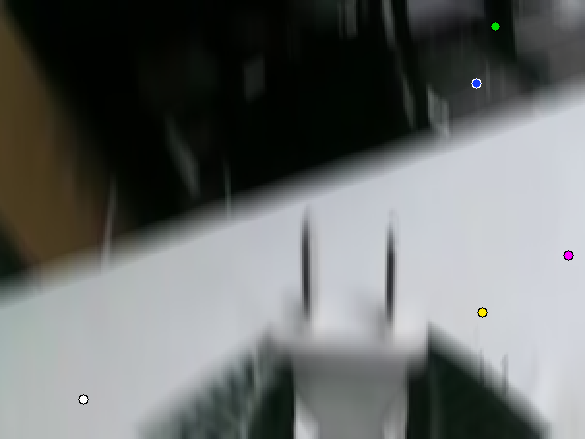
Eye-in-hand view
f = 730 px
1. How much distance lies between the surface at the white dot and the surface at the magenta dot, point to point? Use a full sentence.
distance from the surface at the white dot to the surface at the magenta dot is roughly 29.4 centimetres
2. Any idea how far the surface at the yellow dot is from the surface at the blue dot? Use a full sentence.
The distance from the surface at the yellow dot to the surface at the blue dot is 180.6 centimetres.
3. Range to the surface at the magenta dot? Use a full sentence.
The range from the camera to the surface at the magenta dot is 39.9 centimetres.
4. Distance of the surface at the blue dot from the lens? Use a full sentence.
The surface at the blue dot is at a depth of 208.3 centimetres.
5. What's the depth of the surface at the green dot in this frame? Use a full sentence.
By my estimate, the surface at the green dot is 214.0 centimetres from the camera.
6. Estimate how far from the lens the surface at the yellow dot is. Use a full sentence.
Looking through the camera, the surface at the yellow dot is about 38.7 centimetres away.
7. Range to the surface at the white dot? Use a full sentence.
The surface at the white dot appears at a camera distance of 44.2 centimetres.
